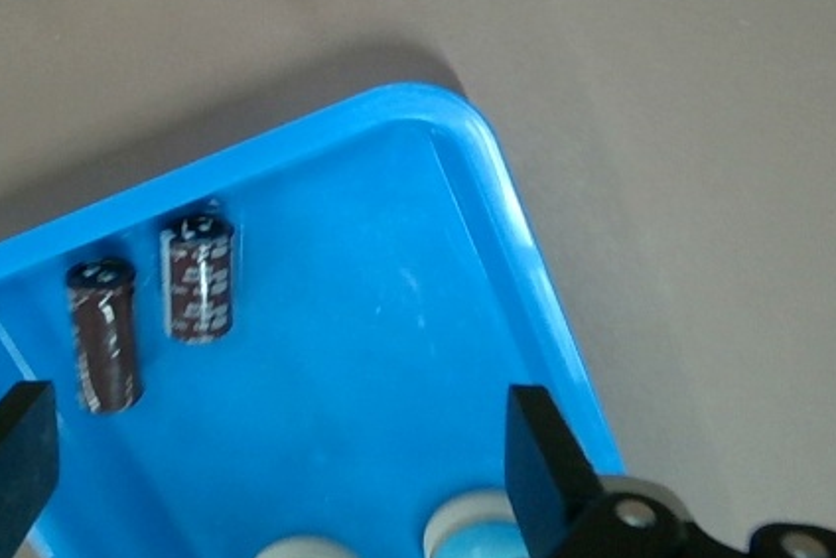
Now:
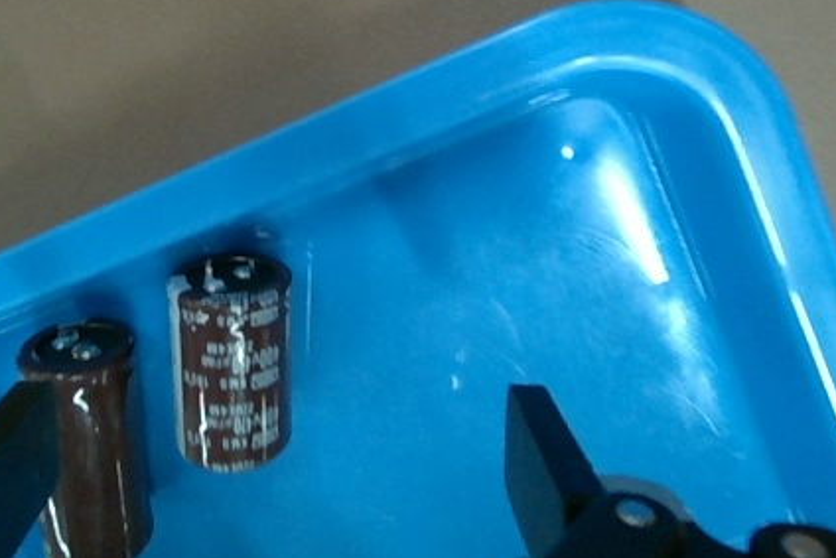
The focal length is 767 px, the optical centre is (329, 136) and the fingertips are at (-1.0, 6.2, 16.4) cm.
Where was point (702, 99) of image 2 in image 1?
[463, 146]
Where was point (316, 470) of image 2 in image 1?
[248, 344]
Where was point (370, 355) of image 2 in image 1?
[281, 275]
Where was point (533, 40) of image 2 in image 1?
[369, 102]
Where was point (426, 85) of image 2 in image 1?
[310, 125]
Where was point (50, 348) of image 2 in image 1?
[82, 275]
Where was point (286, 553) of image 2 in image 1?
[231, 396]
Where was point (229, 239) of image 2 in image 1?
[195, 208]
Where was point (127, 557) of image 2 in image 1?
[130, 402]
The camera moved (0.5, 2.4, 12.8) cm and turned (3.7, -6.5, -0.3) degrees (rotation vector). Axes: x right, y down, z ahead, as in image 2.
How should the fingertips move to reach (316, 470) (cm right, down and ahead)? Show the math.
Same point in image 1: (248, 344)
Lens distortion: small
Corrected for the turn = (248, 344) rotated by (-3.7, 6.5, 0.3) degrees = (333, 397)
Shift in y = 397 − 470 = -73 px
Pixels from centre = 397 − 136 = 261 px
Depth = (focal length × move down − pixels from centre × move ahead) ÷ shift = (767 × 2.4 − 261 × 12.8) ÷ (-73) = (1840.8 − 3340.8) ÷ (-73) = -1500 ÷ (-73) = 20.5 cm
Right of the camera = (x − centre x) × depth ÷ focal length = (316 − 329) × 20.5 ÷ 767 = -0.3 cm
Down from the camera = (y − centre y) × depth ÷ focal length = (470 − 136) × 20.5 ÷ 767 = 8.9 cm
From the fingertips = (right, down, depth) − fingertips = (-0.3, 8.9, 20.5) − (-1.0, 6.2, 16.4) = (0.7, 2.7, 4.1) cm
Between the fingers? no
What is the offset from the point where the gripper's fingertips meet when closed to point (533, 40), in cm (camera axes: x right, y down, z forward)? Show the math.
Same point in image 1: (369, 102)
Lens distortion: small
Corrected for the turn = (369, 102) rotated by (-3.7, 6.5, 0.3) degrees = (457, 152)
Shift in y = 152 − 40 = 112 px
Pixels from centre = 152 − 136 = 16 px
Depth = (focal length × move down − pixels from centre × move ahead) ÷ shift = (767 × 2.4 − 16 × 12.8) ÷ 112 = (1840.8 − 204.8) ÷ 112 = 1636 ÷ 112 = 14.6 cm
Right of the camera = (x − centre x) × depth ÷ focal length = (533 − 329) × 14.6 ÷ 767 = 3.9 cm
Down from the camera = (y − centre y) × depth ÷ focal length = (40 − 136) × 14.6 ÷ 767 = -1.8 cm
From the fingertips = (right, down, depth) − fingertips = (3.9, -1.8, 14.6) − (-1.0, 6.2, 16.4) = (4.9, -8.0, -1.8) cm
Between the fingers? no
